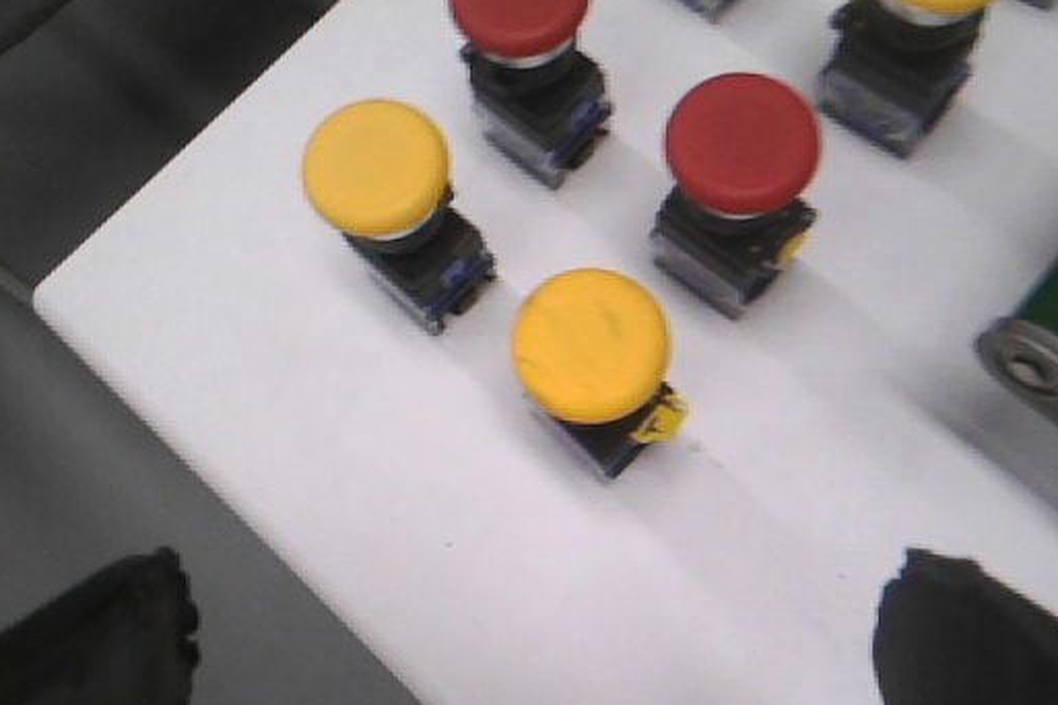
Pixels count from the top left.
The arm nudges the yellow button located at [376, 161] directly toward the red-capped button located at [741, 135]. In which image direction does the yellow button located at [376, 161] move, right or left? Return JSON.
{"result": "right"}
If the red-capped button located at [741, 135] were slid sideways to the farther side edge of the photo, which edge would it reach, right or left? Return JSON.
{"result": "left"}
